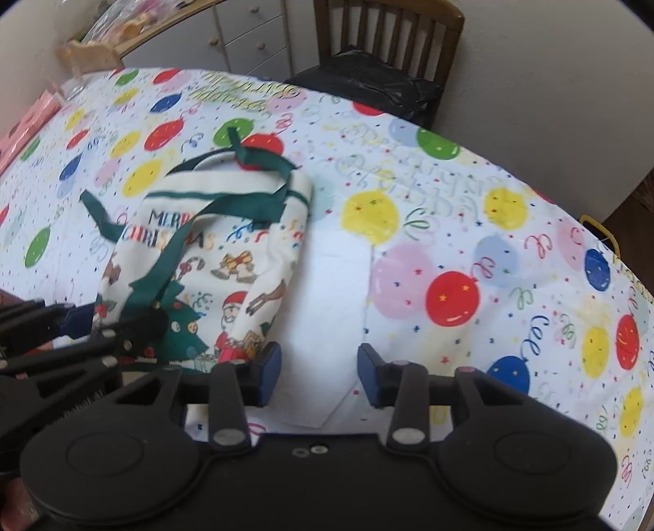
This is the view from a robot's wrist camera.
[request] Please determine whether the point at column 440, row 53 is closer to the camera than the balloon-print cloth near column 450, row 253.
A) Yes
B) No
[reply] B
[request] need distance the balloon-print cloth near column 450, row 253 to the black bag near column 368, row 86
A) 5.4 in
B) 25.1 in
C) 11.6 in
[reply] B
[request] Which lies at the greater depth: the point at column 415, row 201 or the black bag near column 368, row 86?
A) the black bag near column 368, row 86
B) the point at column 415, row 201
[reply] A
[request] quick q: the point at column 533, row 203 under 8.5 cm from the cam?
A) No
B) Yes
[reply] A
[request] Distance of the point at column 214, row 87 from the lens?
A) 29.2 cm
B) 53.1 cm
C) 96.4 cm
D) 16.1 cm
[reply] A
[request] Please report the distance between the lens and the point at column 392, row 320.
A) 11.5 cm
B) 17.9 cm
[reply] B
